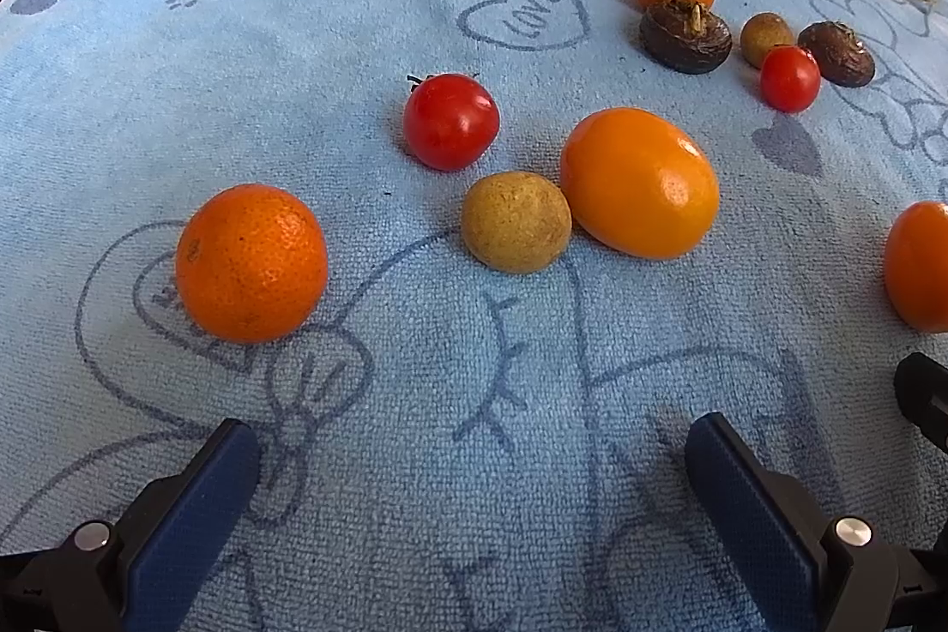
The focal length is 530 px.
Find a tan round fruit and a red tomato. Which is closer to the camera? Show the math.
Tan round fruit: at (514, 219), depth ≈ 12.1 cm
Red tomato: at (447, 115), depth ≈ 14.5 cm
Depths: 12.1 < 14.5
Closer to the camera: tan round fruit
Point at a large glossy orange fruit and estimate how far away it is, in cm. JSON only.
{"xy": [638, 184], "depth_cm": 12.2}
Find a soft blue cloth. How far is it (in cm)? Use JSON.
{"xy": [476, 598], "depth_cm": 8.9}
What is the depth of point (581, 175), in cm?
12.9
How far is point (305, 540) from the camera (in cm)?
9.5
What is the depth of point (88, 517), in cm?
9.2
